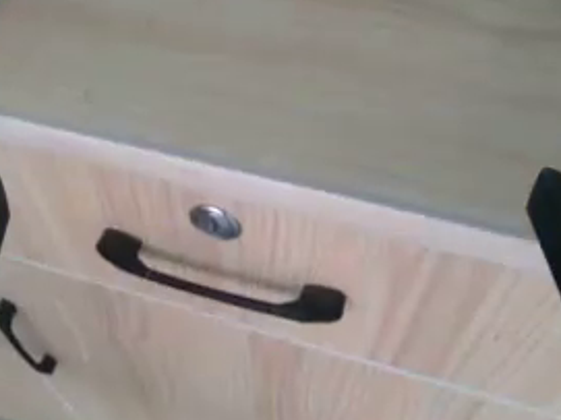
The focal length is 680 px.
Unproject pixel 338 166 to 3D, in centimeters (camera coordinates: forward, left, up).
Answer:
(26.5, -2.2, 1.7)

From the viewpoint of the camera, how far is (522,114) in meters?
0.285

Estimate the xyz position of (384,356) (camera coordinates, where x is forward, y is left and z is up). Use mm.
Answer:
(346, -52, -74)

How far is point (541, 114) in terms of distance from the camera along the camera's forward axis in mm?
285

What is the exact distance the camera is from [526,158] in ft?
0.885

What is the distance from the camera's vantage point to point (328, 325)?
1.117 feet

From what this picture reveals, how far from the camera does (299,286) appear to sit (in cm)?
31.9

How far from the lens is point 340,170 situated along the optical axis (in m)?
0.263

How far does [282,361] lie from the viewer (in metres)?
0.395

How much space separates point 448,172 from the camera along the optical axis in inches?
10.37

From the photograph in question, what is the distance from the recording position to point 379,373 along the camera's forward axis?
1.191ft

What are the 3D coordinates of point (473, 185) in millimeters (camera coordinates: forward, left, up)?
(260, -71, 9)
